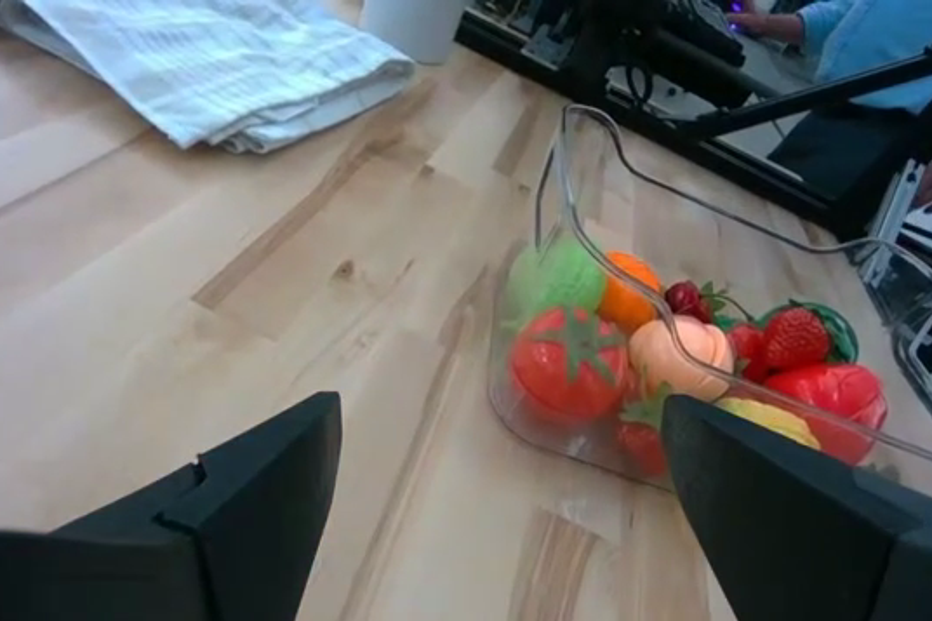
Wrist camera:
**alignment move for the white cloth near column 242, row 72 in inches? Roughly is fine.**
left: 6 inches / up: 3 inches

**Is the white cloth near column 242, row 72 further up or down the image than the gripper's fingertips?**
up

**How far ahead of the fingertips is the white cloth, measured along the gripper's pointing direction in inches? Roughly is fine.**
about 11 inches

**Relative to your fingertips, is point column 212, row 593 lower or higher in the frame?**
lower

